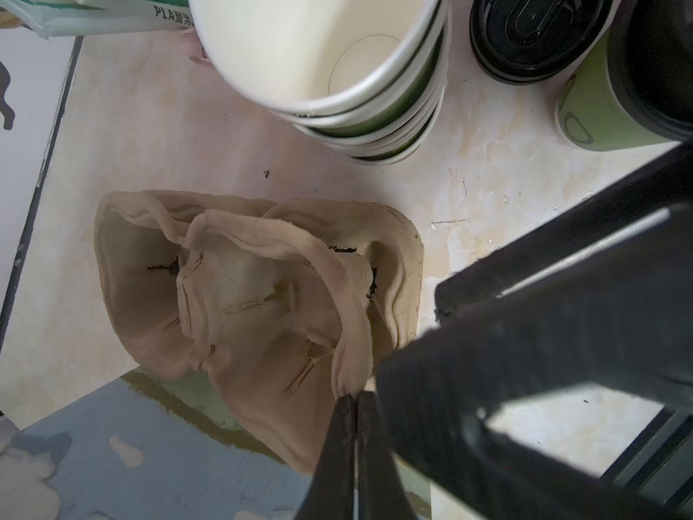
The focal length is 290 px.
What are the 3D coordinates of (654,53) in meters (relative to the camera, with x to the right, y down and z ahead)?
(0.140, -0.087, 0.126)

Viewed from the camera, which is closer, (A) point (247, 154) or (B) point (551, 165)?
(B) point (551, 165)

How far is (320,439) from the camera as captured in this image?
0.416 ft

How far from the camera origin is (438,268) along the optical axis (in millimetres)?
275

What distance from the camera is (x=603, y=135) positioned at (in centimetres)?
18.3

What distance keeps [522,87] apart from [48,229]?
1.905ft

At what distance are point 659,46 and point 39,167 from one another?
24.21 inches

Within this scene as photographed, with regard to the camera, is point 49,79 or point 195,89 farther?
point 49,79

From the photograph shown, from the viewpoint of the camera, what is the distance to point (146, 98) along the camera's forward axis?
334 millimetres

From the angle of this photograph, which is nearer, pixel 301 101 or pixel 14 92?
pixel 301 101

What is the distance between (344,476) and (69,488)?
0.144 metres

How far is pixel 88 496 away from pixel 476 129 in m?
0.327

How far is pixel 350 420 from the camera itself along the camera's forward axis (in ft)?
0.267

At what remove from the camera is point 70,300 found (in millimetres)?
401

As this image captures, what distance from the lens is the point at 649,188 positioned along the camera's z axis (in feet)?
0.215

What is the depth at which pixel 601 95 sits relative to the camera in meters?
0.160

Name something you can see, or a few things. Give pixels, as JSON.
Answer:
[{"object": "pulp carrier", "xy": [248, 288]}]

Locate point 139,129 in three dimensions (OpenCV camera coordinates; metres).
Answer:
(-0.244, -0.144, 0.341)
